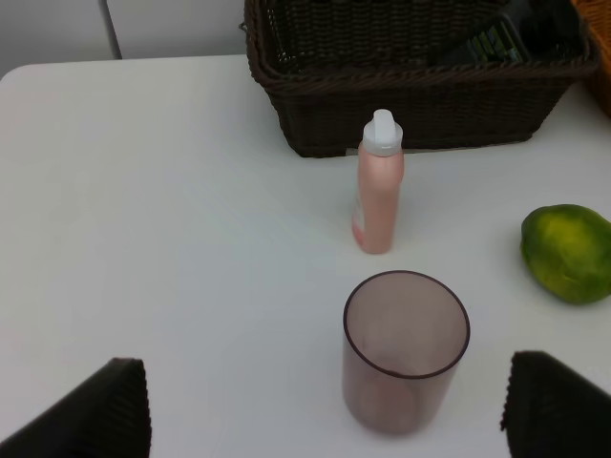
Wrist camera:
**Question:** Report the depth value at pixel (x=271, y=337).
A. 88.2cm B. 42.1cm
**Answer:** B

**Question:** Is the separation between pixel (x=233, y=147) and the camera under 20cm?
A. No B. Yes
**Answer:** A

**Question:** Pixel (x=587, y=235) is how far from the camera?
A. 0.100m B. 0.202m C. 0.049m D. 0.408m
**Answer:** D

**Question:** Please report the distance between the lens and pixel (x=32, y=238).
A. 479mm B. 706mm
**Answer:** A

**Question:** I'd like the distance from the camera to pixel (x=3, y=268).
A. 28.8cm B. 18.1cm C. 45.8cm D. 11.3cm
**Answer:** C

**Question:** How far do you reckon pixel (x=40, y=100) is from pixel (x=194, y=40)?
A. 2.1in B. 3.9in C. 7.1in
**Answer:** C

